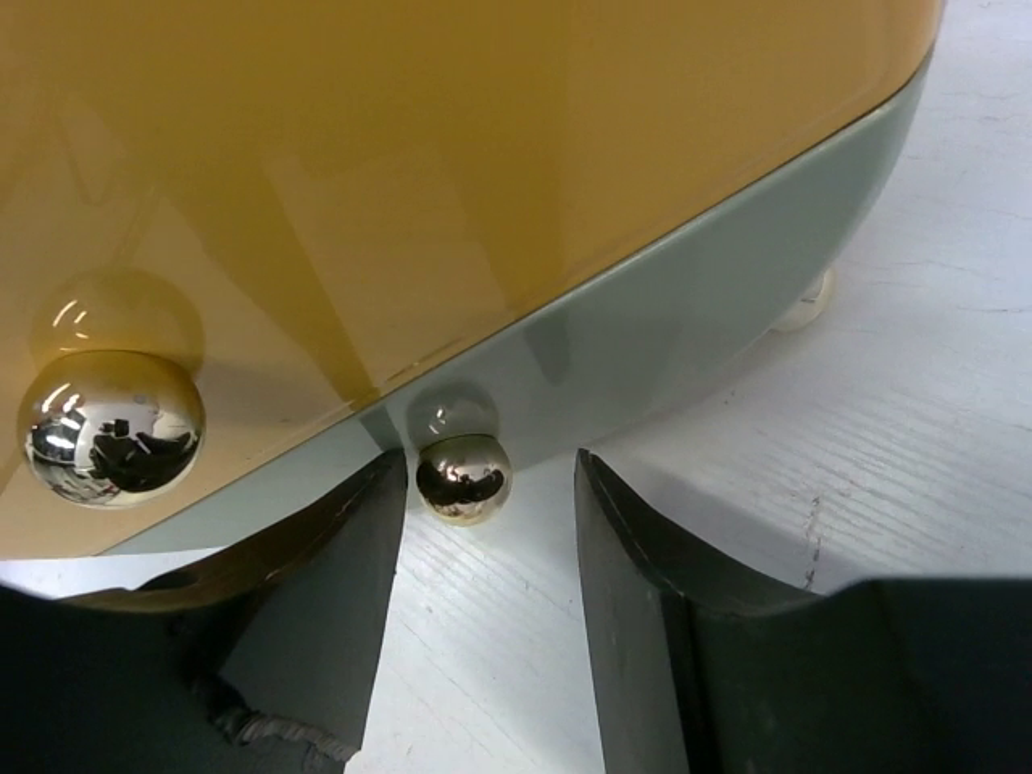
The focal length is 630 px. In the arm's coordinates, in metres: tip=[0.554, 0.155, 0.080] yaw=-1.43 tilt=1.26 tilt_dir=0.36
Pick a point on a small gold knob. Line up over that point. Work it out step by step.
Small gold knob: at (463, 478)
Where the gripper would land: (489, 466)
Gap right in the image: about -0.001 m
Gap up in the image: about -0.003 m
Image right, in the arm's axes = (cos(yaw), sin(yaw)) = (cos(-1.43), sin(-1.43)) = (0.140, -0.990)
Image up, in the arm's axes = (-sin(yaw), cos(yaw)) = (0.990, 0.140)
Move = gap right * image right + gap up * image up = -0.001 * (0.140, -0.990) + (-0.003) * (0.990, 0.140) = (-0.003, 0.001) m
New position = tip + move = (0.554, 0.155) + (-0.003, 0.001) = (0.551, 0.156) m
Distance to move = sqrt((-0.003)^2 + 0.001^2) = 0.003 m
Already lined up (within 0.02 m)? 0.003 < 0.02, so yes
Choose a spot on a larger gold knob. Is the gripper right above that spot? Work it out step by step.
Larger gold knob: at (110, 426)
Where the gripper would land: (489, 466)
Gap right in the image: about 0.000 m
Gap up in the image: about -0.008 m (measured in the arm's xy plane; from this camera angle, the point appears above the landing spot)
Image right, in the arm's axes = (cos(yaw), sin(yaw)) = (cos(-1.43), sin(-1.43)) = (0.140, -0.990)
Image up, in the arm's axes = (-sin(yaw), cos(yaw)) = (0.990, 0.140)
Move = gap right * image right + gap up * image up = 0.000 * (0.140, -0.990) + (-0.008) * (0.990, 0.140) = (-0.008, -0.001) m
New position = tip + move = (0.554, 0.155) + (-0.008, -0.001) = (0.546, 0.154) m
Distance to move = sqrt((-0.008)^2 + (-0.001)^2) = 0.008 m
Lined up (within 0.02 m)? 0.008 < 0.02, so yes
